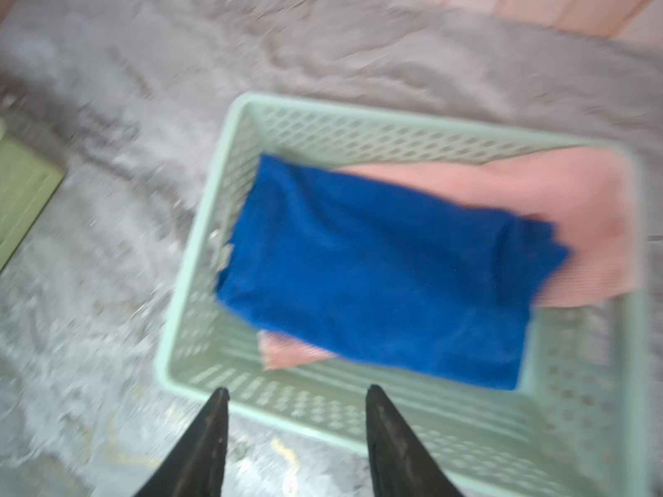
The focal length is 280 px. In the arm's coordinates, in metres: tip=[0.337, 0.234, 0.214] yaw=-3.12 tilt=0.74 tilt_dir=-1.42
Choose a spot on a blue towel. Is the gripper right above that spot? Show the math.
Blue towel: pixel (400, 278)
Going straight down, the gripper lands at: (318, 351)
Gap right in the image ≈ 0.078 m
Gap up in the image ≈ 0.061 m
Image right, in the arm's axes = (cos(yaw), sin(yaw)) = (cos(-3.12), sin(-3.12)) = (-1.000, -0.022)
Image up, in the arm's axes = (-sin(yaw), cos(yaw)) = (0.022, -1.000)
Move = gap right * image right + gap up * image up = 0.078 * (-1.000, -0.022) + 0.061 * (0.022, -1.000) = (-0.077, -0.063) m
Goal = tip + move = (0.337, 0.234) + (-0.077, -0.063) = (0.260, 0.171) m
Length of the move = sqrt((-0.077)^2 + (-0.063)^2) = 0.099 m
Lined up (within 0.02 m)? 0.099 >= 0.02, so no
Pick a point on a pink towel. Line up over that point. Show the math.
Pink towel: pixel (566, 187)
Going straight down, the gripper lands at: (318, 351)
Gap right in the image ≈ 0.209 m
Gap up in the image ≈ 0.124 m
Image right, in the arm's axes = (cos(yaw), sin(yaw)) = (cos(-3.12), sin(-3.12)) = (-1.000, -0.022)
Image up, in the arm's axes = (-sin(yaw), cos(yaw)) = (0.022, -1.000)
Move = gap right * image right + gap up * image up = 0.209 * (-1.000, -0.022) + 0.124 * (0.022, -1.000) = (-0.206, -0.129) m
Goal = tip + move = (0.337, 0.234) + (-0.206, -0.129) = (0.131, 0.105) m
Length of the move = sqrt((-0.206)^2 + (-0.129)^2) = 0.243 m
Lined up to begin with (within 0.02 m)? 0.243 >= 0.02, so no
